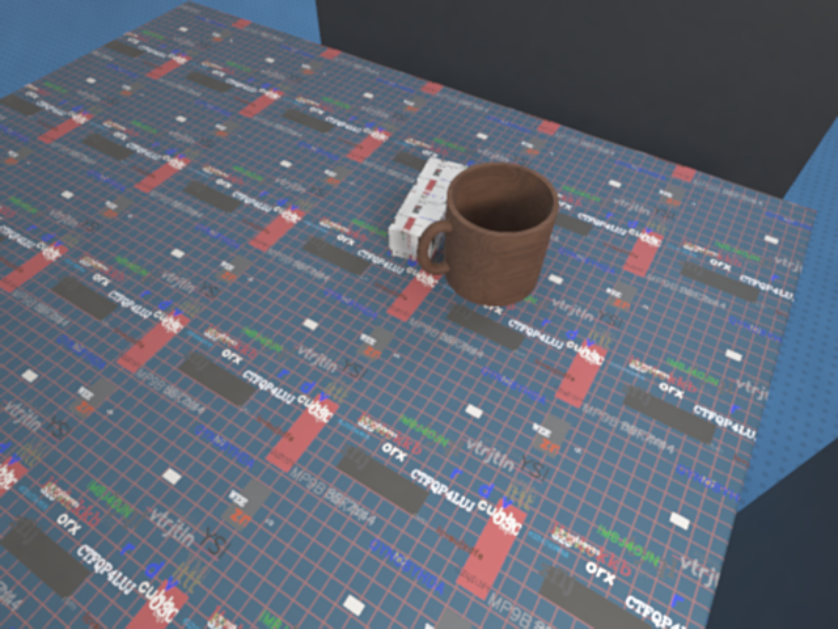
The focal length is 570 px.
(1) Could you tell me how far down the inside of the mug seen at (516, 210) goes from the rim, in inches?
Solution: Approx. 3 inches.
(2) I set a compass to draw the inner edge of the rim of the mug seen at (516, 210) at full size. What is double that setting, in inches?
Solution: Approx. 3 inches.
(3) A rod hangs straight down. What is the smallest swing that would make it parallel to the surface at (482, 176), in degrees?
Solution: Approx. 0 deg.
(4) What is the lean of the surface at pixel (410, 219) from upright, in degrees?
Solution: Approx. 90 deg.
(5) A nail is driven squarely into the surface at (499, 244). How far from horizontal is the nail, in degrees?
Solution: Approx. 0 deg.
